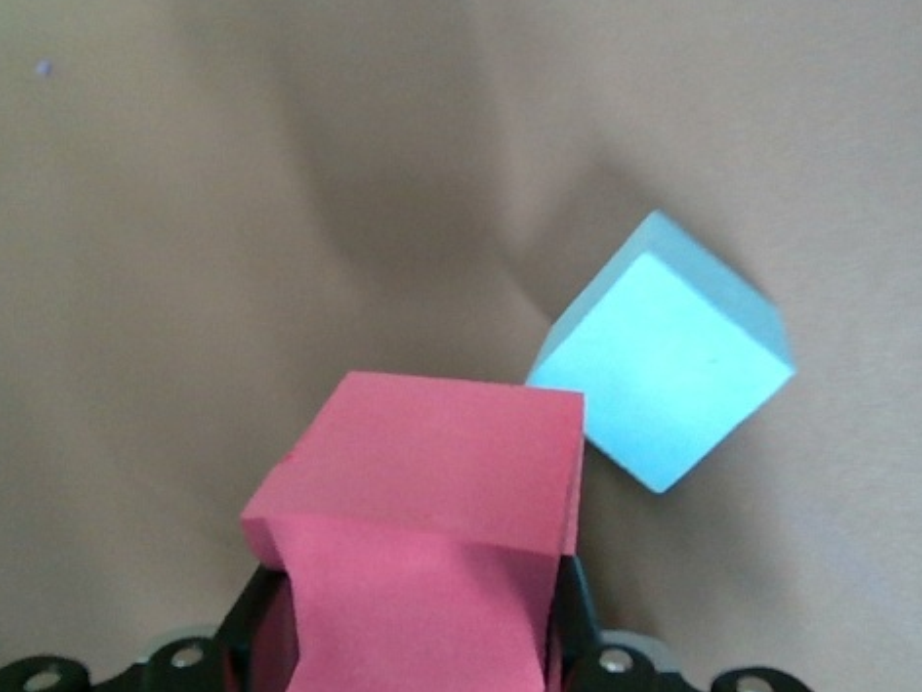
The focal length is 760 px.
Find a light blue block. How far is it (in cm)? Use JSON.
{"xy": [672, 350], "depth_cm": 23.0}
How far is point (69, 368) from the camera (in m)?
0.37
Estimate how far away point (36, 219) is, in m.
0.34
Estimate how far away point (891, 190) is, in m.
0.25
